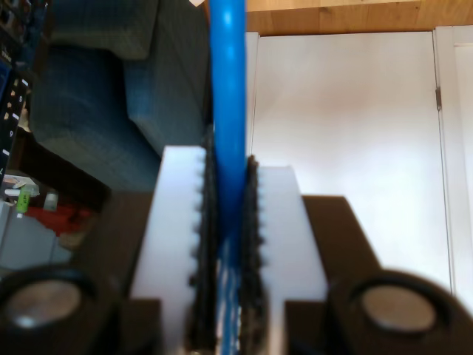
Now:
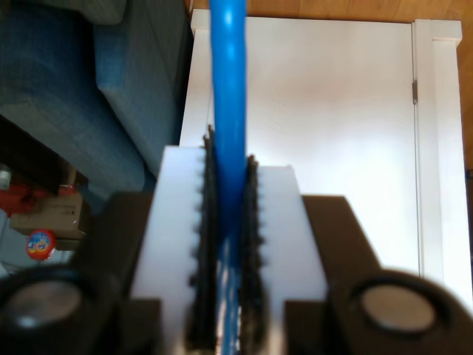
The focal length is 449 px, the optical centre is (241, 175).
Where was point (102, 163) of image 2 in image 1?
[137, 185]
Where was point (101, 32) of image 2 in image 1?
[130, 68]
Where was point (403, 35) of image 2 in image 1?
[424, 42]
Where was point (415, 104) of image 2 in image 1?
[439, 110]
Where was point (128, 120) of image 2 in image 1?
[158, 145]
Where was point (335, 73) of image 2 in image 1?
[358, 85]
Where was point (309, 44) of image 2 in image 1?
[330, 59]
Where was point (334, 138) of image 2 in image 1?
[359, 149]
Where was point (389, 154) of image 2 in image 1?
[415, 161]
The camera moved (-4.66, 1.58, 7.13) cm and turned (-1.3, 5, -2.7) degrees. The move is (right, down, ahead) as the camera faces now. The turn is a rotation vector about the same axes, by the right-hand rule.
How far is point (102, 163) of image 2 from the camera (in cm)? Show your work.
In image 1: (137, 185)
Lens distortion: small
Without the rotation = (137, 185) rotated by (1.3, -5, 2.7) degrees = (95, 169)
Disparity in x = 95 - 102 = -7 px, too small to triangulate
Depth ~ 132.9 cm
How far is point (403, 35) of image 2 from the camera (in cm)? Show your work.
In image 1: (424, 42)
Lens distortion: small
Without the rotation = (424, 42) rotated by (1.3, -5, 2.7) degrees = (387, 43)
Disparity in x = 387 - 403 = -16 px
Pixels from centre = 387 - 241 = 146 px
Depth = (focal length * move right - pixels from centre * move ahead) / disparity = (449 * (-4.66) - 146 * 7.13) / (-16) = (-2092.34 - 1040.98) / (-16) = -3133.32 / (-16) = 195.8 cm
